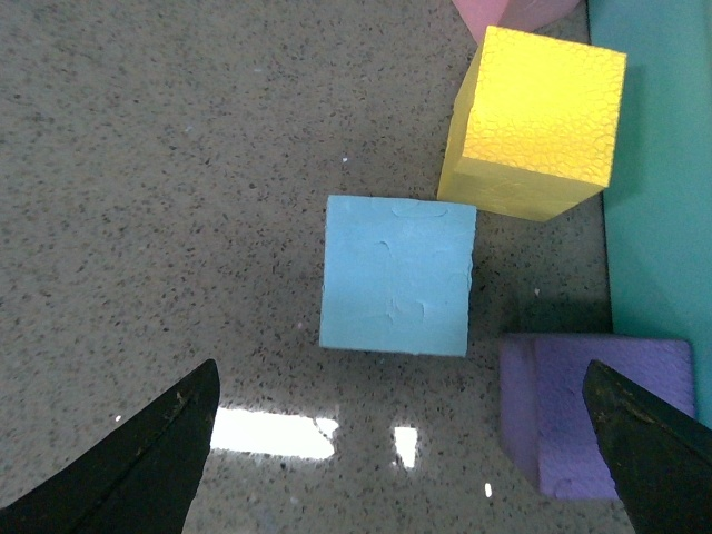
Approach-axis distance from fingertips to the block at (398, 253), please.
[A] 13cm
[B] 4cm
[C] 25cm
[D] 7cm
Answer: [D]
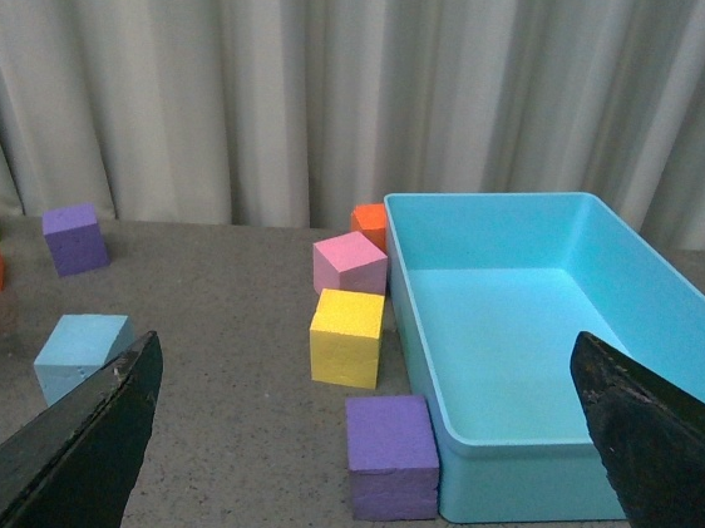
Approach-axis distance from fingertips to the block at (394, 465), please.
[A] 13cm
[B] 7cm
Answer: [A]
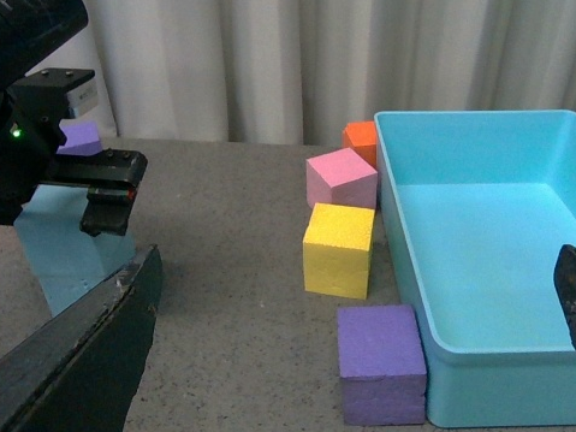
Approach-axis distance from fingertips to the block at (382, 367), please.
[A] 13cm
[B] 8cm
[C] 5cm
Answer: [A]
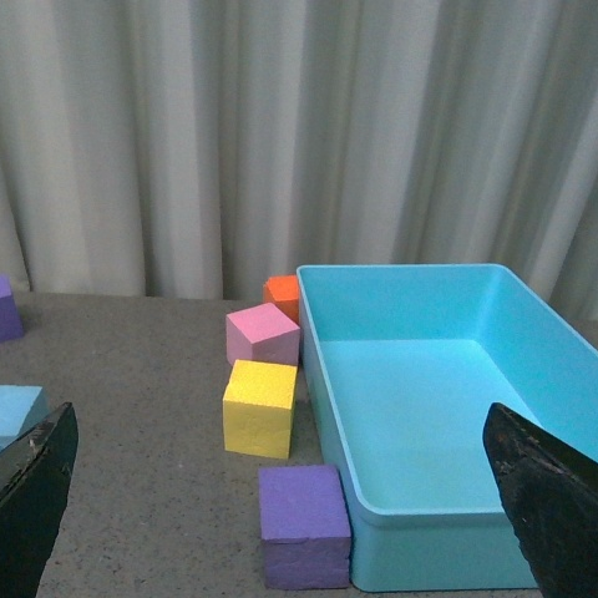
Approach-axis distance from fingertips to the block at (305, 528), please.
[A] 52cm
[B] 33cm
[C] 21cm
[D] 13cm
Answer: [D]
